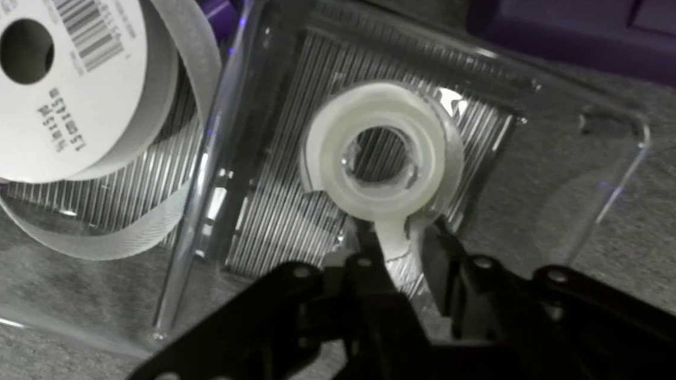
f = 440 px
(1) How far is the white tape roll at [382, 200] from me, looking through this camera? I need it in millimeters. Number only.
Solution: 161
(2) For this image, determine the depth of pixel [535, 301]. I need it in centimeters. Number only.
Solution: 10.3
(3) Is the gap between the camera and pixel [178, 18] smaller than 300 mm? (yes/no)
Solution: yes
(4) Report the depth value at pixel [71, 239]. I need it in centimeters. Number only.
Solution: 17.2
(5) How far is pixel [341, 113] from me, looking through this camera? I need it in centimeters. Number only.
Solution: 15.3
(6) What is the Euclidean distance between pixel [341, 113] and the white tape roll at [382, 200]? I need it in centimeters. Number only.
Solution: 3.5
